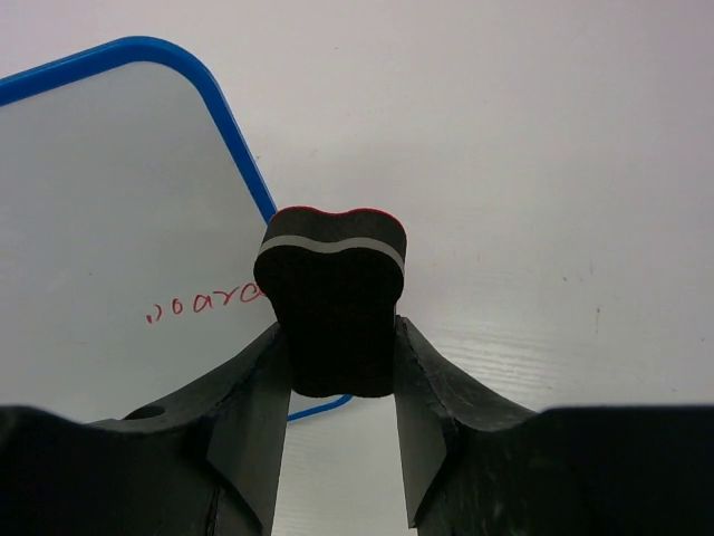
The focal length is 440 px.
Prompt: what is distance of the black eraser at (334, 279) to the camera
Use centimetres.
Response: 11.7 cm.

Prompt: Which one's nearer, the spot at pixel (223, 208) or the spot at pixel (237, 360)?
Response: The spot at pixel (237, 360).

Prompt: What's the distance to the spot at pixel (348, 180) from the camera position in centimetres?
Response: 33.0 cm.

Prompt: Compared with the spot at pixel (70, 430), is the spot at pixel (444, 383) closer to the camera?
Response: No.

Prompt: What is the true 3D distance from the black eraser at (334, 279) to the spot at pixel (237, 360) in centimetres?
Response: 3.2 cm.

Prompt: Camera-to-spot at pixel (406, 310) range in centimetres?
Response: 29.9 cm.

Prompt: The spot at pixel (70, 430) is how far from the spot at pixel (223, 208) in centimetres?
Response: 15.7 cm.

